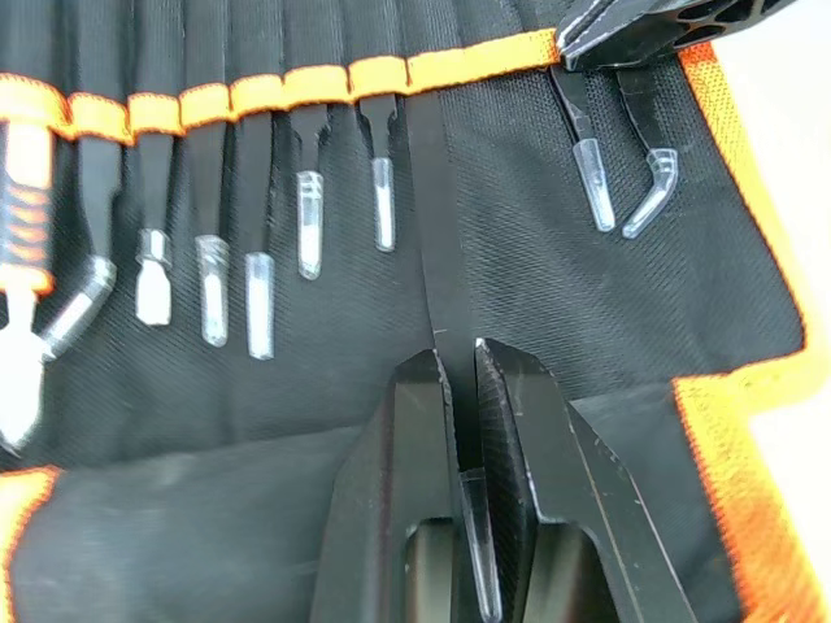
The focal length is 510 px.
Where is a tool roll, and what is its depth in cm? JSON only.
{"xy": [165, 489], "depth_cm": 9.2}
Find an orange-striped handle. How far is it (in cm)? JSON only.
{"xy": [30, 148], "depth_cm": 11.4}
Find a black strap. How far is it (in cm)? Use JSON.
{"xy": [443, 256], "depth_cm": 10.5}
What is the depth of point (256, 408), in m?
0.097
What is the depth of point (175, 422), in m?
0.097
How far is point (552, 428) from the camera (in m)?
0.068
